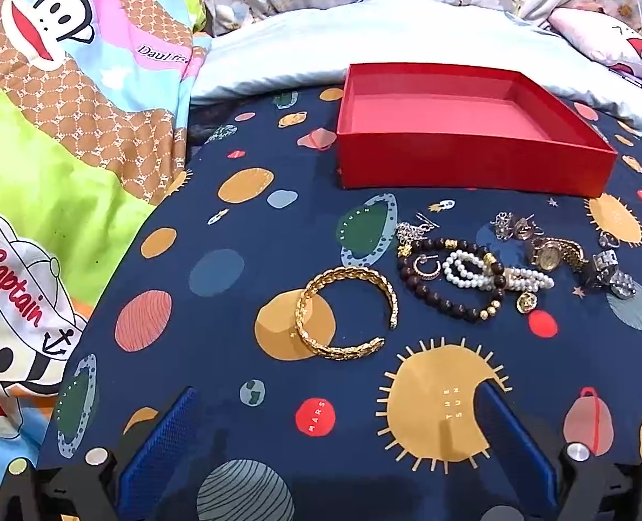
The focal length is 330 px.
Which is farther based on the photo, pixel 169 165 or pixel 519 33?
pixel 519 33

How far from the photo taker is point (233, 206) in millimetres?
272

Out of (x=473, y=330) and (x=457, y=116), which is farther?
(x=457, y=116)

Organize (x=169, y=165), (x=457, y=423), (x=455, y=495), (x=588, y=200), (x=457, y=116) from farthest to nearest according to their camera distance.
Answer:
(x=169, y=165)
(x=457, y=116)
(x=588, y=200)
(x=457, y=423)
(x=455, y=495)

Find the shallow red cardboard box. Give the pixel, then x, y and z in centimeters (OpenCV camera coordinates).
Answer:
[470, 168], at (11.4, -7.2, 23.0)

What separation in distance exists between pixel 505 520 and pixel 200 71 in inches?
27.85

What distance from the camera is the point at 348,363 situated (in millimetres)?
164

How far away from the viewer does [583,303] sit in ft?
0.535

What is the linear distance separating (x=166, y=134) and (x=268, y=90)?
0.167m

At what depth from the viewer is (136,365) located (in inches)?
6.96

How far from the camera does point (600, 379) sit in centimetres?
12.8

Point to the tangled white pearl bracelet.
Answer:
(479,281)

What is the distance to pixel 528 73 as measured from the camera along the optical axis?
1.305 feet

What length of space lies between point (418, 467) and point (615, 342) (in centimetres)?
14.6

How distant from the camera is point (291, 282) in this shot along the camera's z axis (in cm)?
20.6

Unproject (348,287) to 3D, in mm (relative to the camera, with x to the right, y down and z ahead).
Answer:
(16, 16, 198)

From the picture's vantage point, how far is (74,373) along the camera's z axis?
17.6 centimetres

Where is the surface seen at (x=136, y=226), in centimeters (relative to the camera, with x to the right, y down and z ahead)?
(-21.0, -4.2, 33.8)

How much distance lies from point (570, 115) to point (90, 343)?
47.8 centimetres
